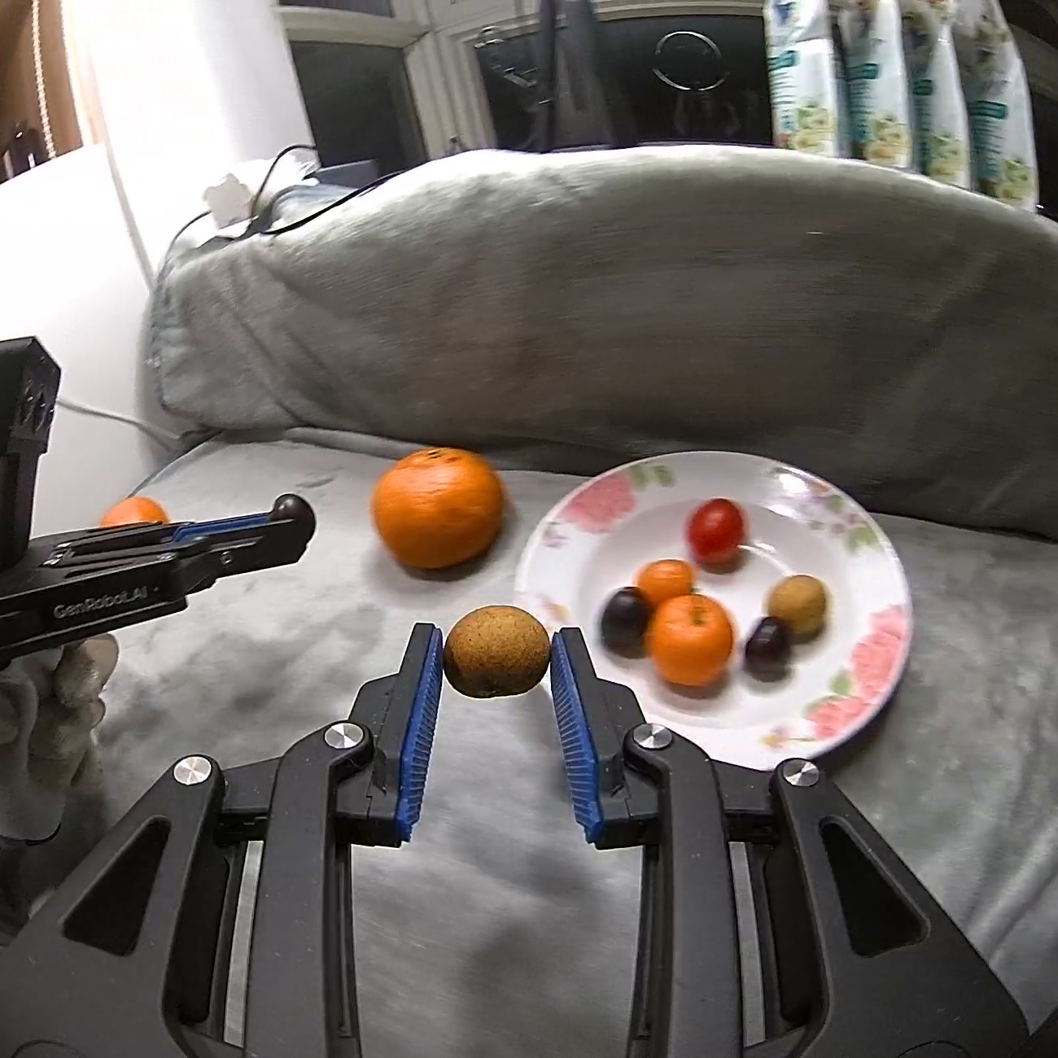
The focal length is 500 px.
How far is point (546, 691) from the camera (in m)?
0.20
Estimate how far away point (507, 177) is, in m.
0.22
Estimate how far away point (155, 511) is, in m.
0.34
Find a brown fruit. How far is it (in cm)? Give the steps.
Position in the image: (498, 648)
Edge pixels: (496, 605), (496, 696)
Apparent size = 696 - 605 = 91 px
True size ≈ 2.4 cm
Depth = focal length × true size / apparent size = 500 × 2.4 / 91 = 13.2 cm
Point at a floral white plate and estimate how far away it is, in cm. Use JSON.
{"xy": [625, 519], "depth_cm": 25.4}
